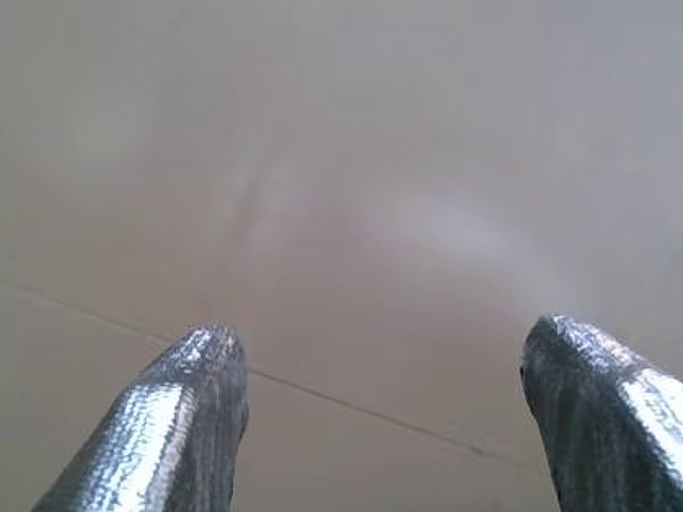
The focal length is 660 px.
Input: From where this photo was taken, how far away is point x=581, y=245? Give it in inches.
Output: 12 in
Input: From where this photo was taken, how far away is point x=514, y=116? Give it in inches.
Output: 11 in
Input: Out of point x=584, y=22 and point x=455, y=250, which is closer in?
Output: point x=584, y=22
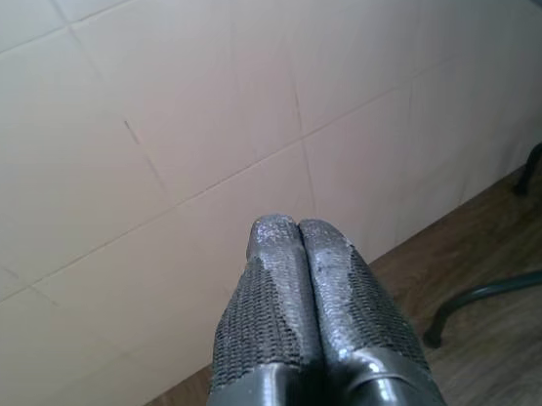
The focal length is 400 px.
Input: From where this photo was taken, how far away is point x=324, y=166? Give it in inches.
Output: 23 in
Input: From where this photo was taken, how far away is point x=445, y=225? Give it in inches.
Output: 36 in
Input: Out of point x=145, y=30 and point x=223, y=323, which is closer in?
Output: point x=223, y=323
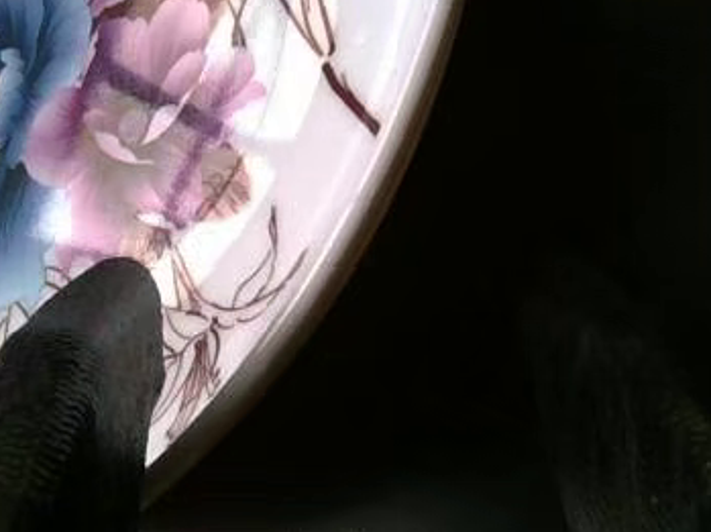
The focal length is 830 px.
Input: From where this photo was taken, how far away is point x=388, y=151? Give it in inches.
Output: 4 in
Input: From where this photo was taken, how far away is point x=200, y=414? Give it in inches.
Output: 4 in
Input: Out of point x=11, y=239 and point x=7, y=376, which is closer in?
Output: point x=7, y=376
